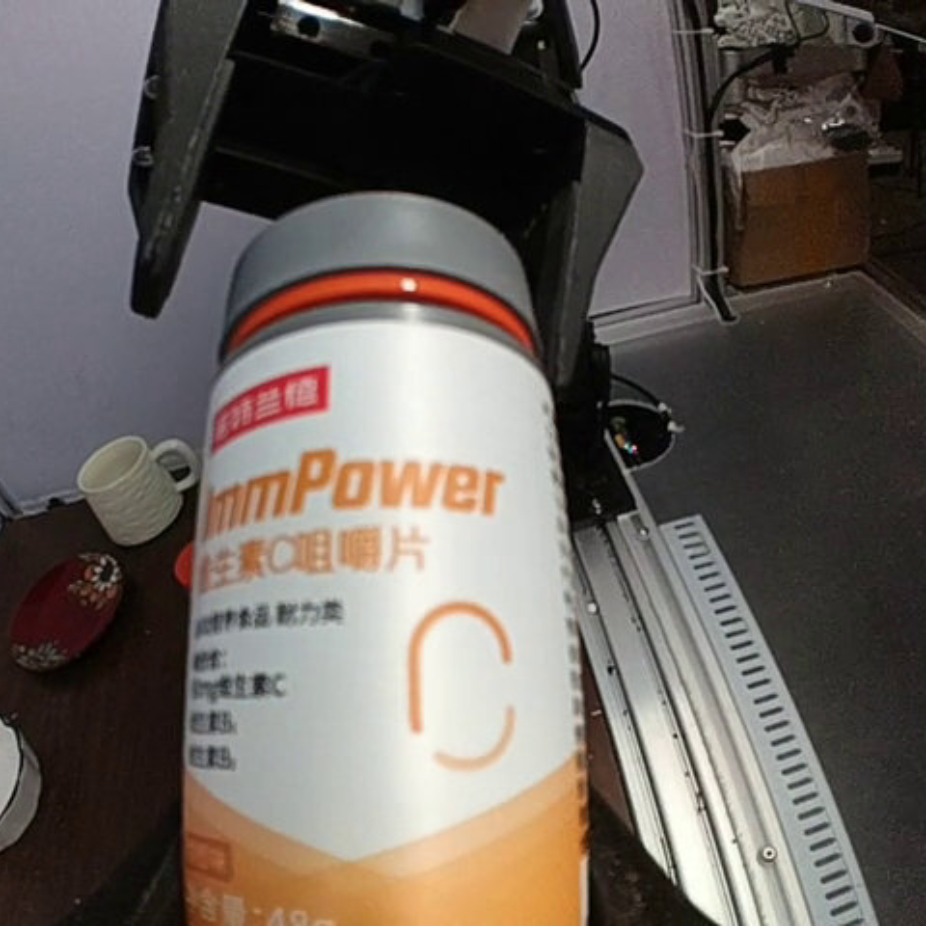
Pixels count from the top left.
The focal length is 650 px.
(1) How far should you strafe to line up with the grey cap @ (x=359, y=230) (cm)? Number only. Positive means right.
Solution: -0.4
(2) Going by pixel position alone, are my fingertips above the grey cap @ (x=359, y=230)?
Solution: no
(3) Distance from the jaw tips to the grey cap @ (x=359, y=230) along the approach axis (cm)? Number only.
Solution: 2.5
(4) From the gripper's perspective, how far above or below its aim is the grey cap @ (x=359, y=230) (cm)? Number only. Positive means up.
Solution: 8.3
